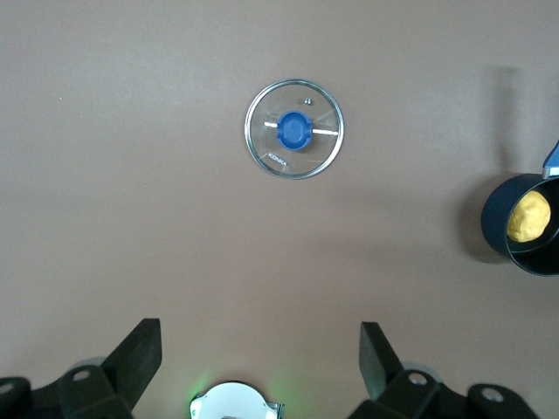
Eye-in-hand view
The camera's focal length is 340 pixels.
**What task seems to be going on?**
Possibly putting a lid on a pot.

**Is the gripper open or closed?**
The gripper is open, with its two fingers spread apart.

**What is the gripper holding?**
The gripper isn't holding anything.

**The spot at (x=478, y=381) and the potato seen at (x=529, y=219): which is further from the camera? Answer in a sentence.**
Of the two, the spot at (x=478, y=381) and the potato seen at (x=529, y=219), the farther is the spot at (x=478, y=381).

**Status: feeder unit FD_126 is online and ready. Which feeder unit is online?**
The feeder unit online is FD_126.

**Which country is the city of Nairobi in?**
Kenya

